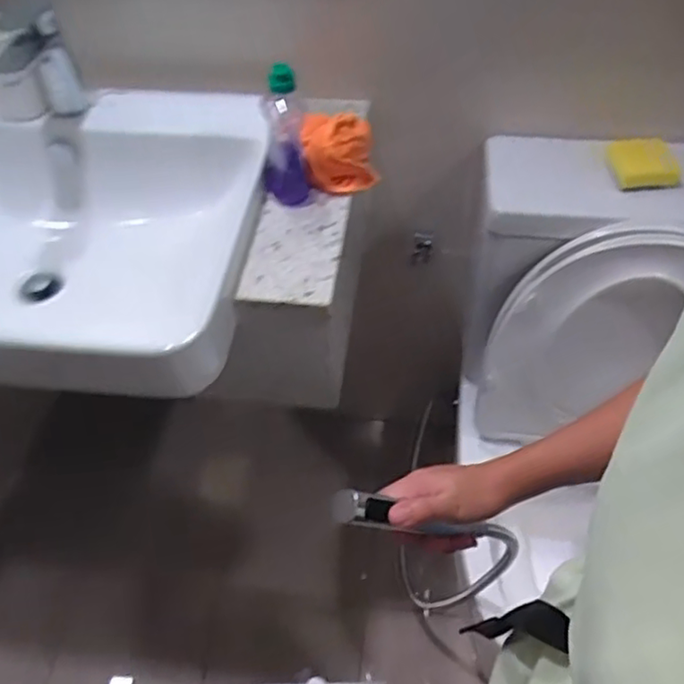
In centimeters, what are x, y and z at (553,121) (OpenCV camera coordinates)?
(30.8, -32.1, 93.5)

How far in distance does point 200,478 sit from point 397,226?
77.6 cm

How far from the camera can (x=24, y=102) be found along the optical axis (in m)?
0.858

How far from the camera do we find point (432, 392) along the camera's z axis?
5.117ft

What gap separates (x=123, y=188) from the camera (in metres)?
0.851

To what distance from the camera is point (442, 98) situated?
2.945 feet

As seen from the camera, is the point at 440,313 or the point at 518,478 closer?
the point at 518,478

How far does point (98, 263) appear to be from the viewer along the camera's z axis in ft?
2.888

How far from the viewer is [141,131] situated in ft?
2.828

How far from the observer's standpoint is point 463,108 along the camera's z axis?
0.938 metres

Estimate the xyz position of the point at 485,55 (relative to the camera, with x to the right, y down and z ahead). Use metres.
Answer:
(0.203, -0.404, 0.906)

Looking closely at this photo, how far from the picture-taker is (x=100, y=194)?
854 mm

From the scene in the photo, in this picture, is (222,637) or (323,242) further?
(222,637)

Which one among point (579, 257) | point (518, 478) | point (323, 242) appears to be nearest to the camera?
point (518, 478)

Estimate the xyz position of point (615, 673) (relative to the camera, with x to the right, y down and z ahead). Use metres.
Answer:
(0.109, 0.132, 0.256)

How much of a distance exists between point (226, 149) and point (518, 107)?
416 millimetres

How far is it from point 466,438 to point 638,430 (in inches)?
33.41

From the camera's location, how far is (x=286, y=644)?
1320 millimetres

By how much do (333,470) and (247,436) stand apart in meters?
0.245

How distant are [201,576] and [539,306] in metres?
0.877

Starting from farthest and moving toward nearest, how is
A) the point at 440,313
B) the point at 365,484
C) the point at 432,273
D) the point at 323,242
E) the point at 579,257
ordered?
the point at 365,484
the point at 440,313
the point at 432,273
the point at 579,257
the point at 323,242

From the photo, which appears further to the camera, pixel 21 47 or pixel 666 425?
pixel 21 47

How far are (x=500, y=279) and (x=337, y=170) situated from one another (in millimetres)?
316
